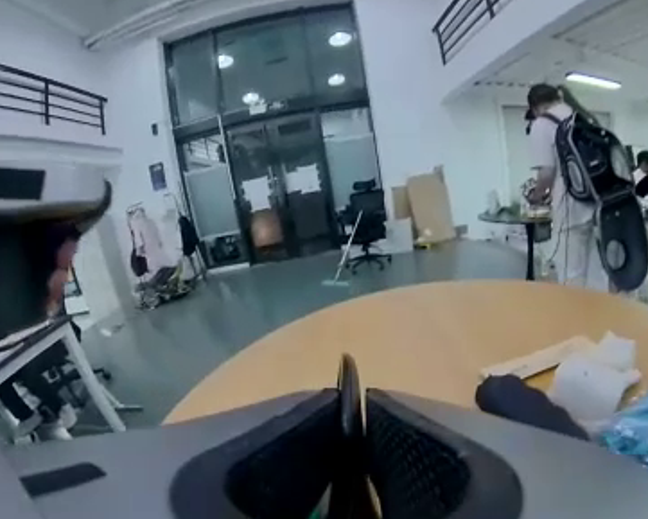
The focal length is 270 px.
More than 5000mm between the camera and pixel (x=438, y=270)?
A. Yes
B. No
B
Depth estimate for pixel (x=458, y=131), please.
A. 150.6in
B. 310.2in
A
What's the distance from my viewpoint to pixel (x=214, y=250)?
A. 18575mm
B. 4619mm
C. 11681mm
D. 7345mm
B
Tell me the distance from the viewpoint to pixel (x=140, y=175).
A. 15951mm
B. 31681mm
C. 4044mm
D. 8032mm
C
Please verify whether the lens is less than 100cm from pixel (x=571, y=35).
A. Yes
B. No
B
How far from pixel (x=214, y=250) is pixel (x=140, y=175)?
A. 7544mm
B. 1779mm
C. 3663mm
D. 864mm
B
